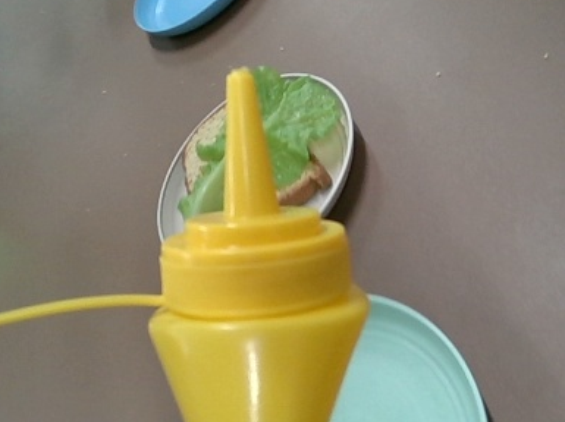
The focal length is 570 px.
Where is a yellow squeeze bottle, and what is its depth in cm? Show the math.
Position in the image: (257, 326)
Opposite edges: (156, 313), (345, 368)
Span in the image = √((345 - 156)² + (368 - 313)²) = 197 px
True span ≈ 3.8 cm
Distance = focal length · true span / span in the image = 570 · 3.8 / 197 = 11.0 cm
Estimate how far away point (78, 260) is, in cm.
58.7
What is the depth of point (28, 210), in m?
0.687
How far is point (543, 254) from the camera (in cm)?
34.5
